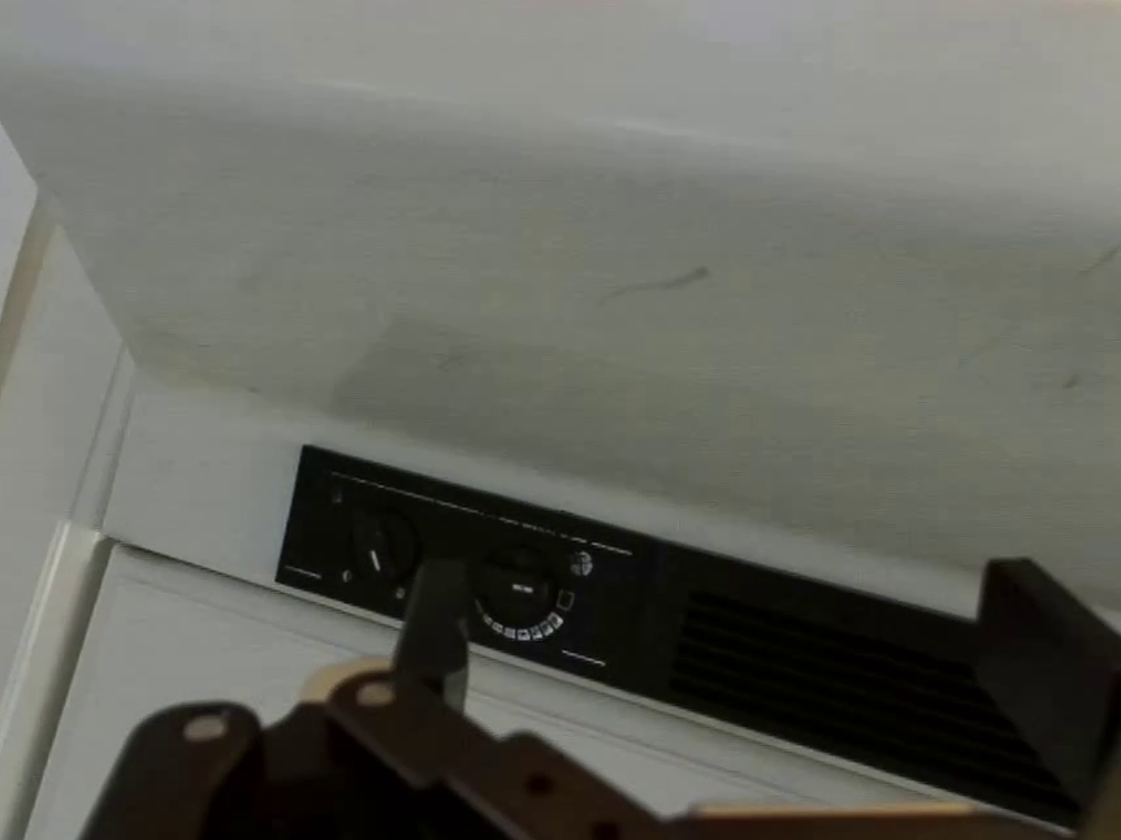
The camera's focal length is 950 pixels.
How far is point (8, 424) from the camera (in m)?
0.388
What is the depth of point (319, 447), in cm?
33.4
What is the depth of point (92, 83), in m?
0.211
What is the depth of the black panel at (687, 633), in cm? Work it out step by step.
Actual size ≈ 5.0 cm
Endpoints: (666, 704), (713, 552)
Apparent size = √((713 − 666)² + (704 − 552)²) = 159 px
Depth = focal length × actual size / apparent size = 950 × 5.0 / 159 = 29.9 cm
